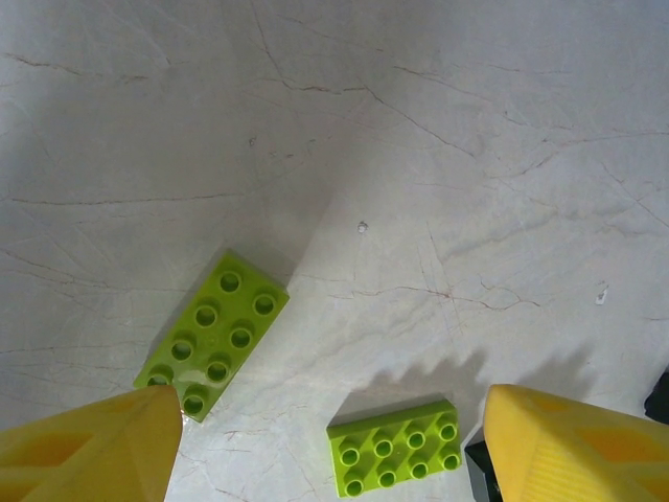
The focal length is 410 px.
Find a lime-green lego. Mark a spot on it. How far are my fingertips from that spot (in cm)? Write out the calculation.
Where the fingertips would meet: pixel (331, 407), depth: about 9.3 cm
Lime-green lego: pixel (237, 302), depth: about 16.2 cm
Forward = object depth - fingertip depth = 16.2 - 9.3 = 6.9 cm
Right of the fingertips: about -3.6 cm
Down from the fingertips: about -1.5 cm
Total distance = sqrt(forward^2 + right^2 + down^2) = sqrt(6.9^2 + (-3.6)^2 + (-1.5)^2) = 7.9 cm
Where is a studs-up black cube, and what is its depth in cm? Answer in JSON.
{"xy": [479, 464], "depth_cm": 19.9}
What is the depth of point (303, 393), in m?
0.192
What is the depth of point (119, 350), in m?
0.174
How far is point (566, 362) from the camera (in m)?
0.216
